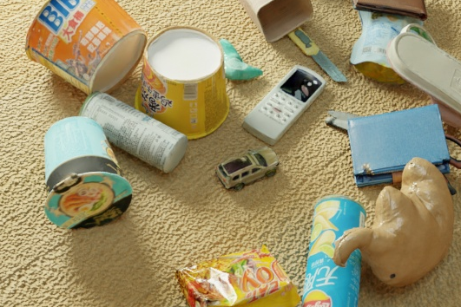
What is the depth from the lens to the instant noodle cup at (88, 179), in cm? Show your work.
Edge pixels: (86, 117), (86, 228)
Actual size across the line of sight ≈ 14.3 cm
Size in pixels = 228 − 117 = 111 px
Focal length ≈ 800 px
Depth = focal length × actual size / size in pixels = 800 × 14.3 / 111 = 103.1 cm
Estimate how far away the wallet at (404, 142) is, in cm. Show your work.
Edge pixels: (350, 153), (445, 137)
Actual size across the line of sight ≈ 13.5 cm
Size in pixels = √((445 − 350)² + (153 − 137)²) = 96 px
Depth = focal length × actual size / size in pixels = 800 × 13.5 / 96 = 112.5 cm
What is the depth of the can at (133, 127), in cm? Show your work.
Edge pixels: (82, 104), (183, 157)
Actual size across the line of sight ≈ 15.6 cm
Size in pixels = √((183 − 82)² + (157 − 104)²) = 114 px
Depth = focal length × actual size / size in pixels = 800 × 15.6 / 114 = 109.5 cm
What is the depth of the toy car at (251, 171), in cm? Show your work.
Edge pixels: (219, 180), (276, 155)
Actual size across the line of sight ≈ 8.6 cm
Size in pixels = √((276 − 219)² + (180 − 155)²) = 62 px
Depth = focal length × actual size / size in pixels = 800 × 8.6 / 62 = 111.0 cm
